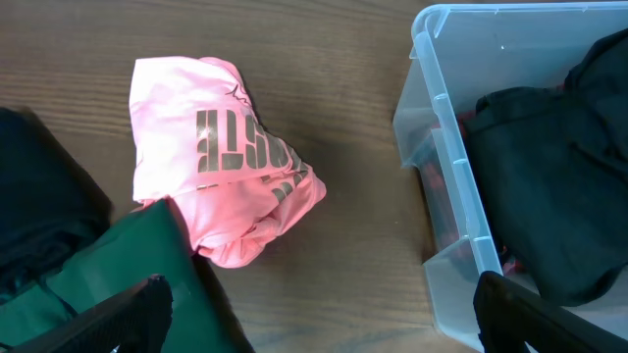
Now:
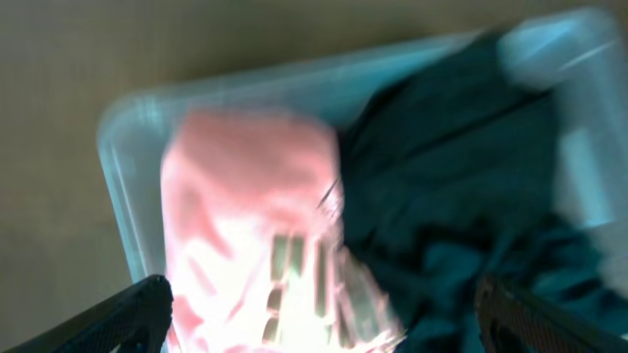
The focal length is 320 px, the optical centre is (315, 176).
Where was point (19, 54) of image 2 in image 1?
[282, 28]
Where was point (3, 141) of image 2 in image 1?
[263, 78]
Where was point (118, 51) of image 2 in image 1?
[346, 33]
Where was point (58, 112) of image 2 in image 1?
[301, 65]
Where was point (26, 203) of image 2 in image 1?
[270, 121]
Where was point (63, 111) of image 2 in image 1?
[305, 65]
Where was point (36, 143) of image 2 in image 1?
[284, 83]
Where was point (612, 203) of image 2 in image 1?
out of view
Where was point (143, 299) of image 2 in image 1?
on the gripper
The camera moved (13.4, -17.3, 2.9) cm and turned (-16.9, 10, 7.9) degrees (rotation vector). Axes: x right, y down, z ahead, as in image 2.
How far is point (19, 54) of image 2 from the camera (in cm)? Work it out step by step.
Same point in image 1: (282, 28)
Lens distortion: small
With the camera's turn undone = (282, 28) rotated by (16.9, -10, -7.9) degrees = (176, -108)
Parallax in y = -108 - 54 = -162 px
Pixels from centre = -108 - 176 = -284 px
Depth = (focal length * move down - pixels from centre * move ahead) / parallax = (320 * (-17.3) - (-284) * 2.9) / (-162) = (-5536 - (-823.6)) / (-162) = -4712.4 / (-162) = 29.1 cm
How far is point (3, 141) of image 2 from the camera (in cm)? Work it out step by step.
Same point in image 1: (263, 78)
Lens distortion: small
With the camera's turn undone = (263, 78) rotated by (16.9, -10, -7.9) degrees = (167, -34)
Parallax in y = -34 - 141 = -175 px
Pixels from centre = -34 - 176 = -210 px
Depth = (focal length * move down - pixels from centre * move ahead) / parallax = (320 * (-17.3) - (-210) * 2.9) / (-175) = (-5536 - (-609)) / (-175) = -4927 / (-175) = 28.2 cm
